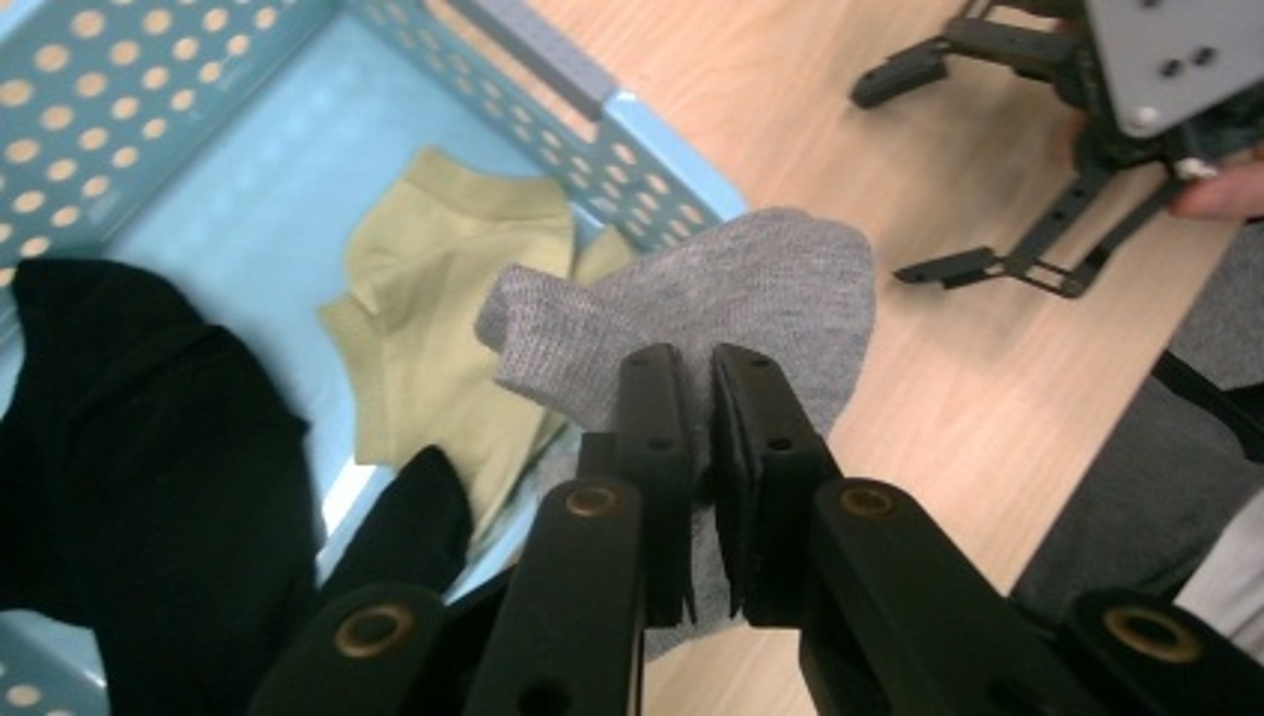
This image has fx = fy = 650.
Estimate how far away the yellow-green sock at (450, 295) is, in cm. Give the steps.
True span ≈ 12.1 cm
Edges: (407, 462), (482, 176)
Apparent span = √((482 − 407)² + (462 − 176)²) = 296 px
Depth = focal length × true span ÷ apparent span = 650 × 12.1 ÷ 296 = 26.6 cm
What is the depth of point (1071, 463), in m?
0.306
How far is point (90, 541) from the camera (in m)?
0.235
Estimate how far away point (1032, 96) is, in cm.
31.7
